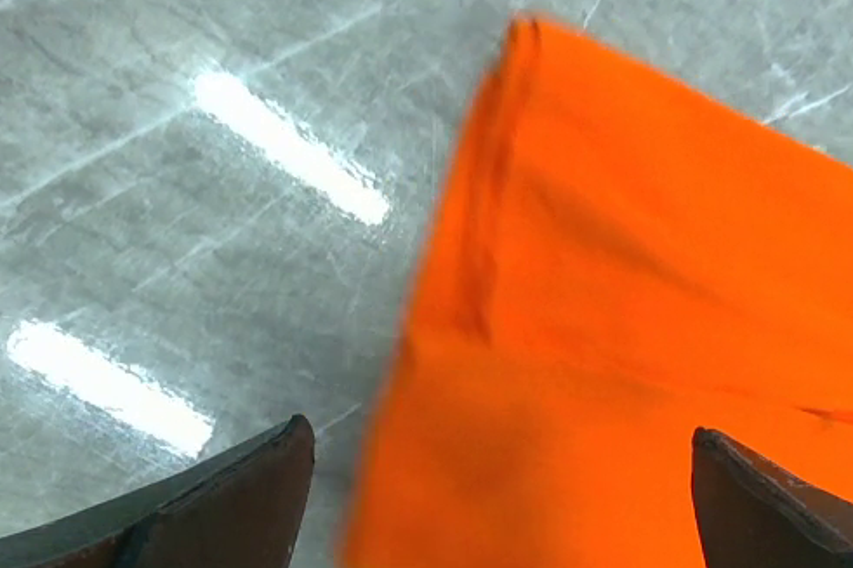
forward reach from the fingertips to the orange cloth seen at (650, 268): 10.9 cm
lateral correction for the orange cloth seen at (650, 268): 5.1 cm to the right
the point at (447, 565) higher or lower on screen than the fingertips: lower
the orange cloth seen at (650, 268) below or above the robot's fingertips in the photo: above
